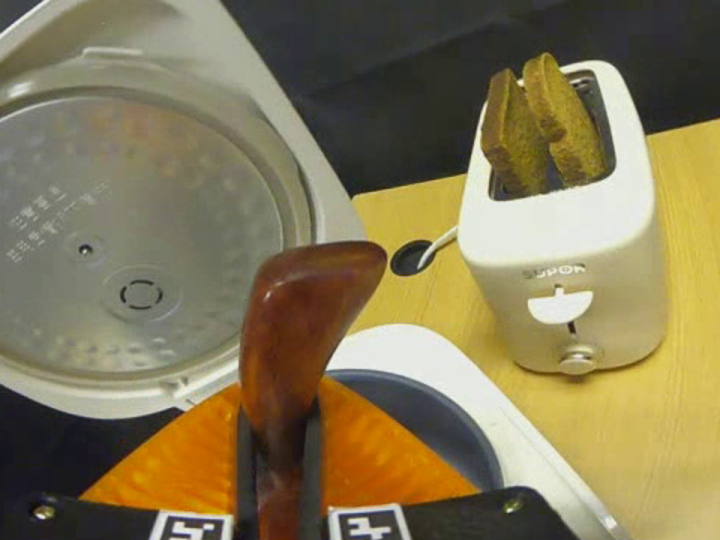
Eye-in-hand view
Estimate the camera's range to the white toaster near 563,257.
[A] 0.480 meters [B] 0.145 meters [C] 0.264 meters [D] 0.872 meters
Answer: [C]
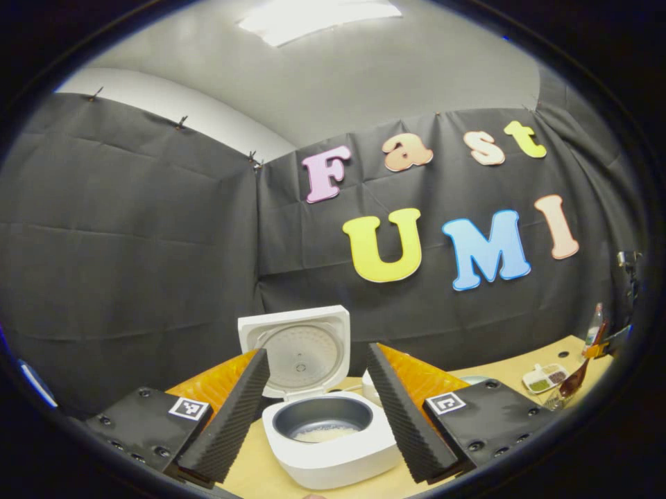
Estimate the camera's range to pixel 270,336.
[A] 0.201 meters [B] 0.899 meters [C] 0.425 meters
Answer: [C]
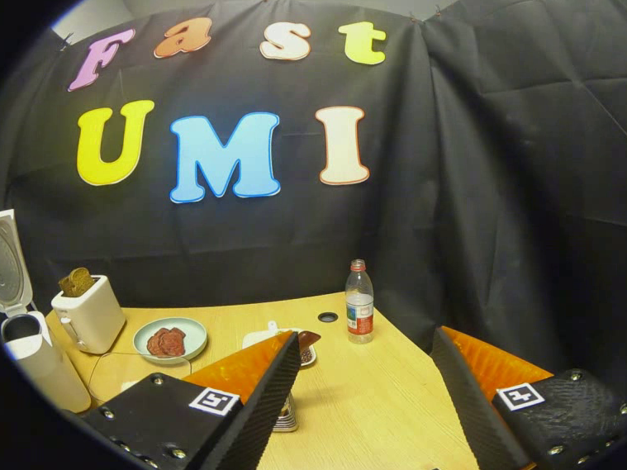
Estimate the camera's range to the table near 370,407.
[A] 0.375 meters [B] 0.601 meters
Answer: [A]
